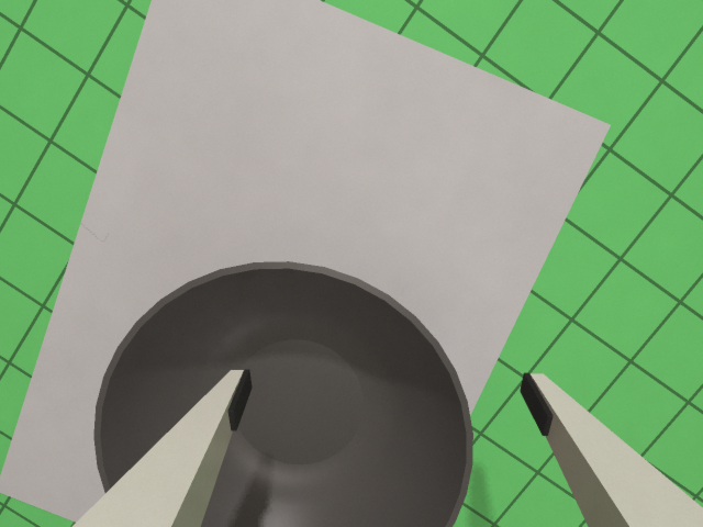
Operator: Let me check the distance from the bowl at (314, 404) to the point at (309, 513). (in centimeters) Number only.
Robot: 5.9
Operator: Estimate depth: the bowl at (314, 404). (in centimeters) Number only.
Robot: 22.5
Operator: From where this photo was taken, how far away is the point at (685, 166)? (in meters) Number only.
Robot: 0.209
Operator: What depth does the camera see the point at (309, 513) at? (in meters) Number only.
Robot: 0.222
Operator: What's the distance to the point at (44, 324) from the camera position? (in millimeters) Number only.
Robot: 230
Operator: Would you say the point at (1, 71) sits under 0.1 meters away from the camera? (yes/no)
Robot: No.
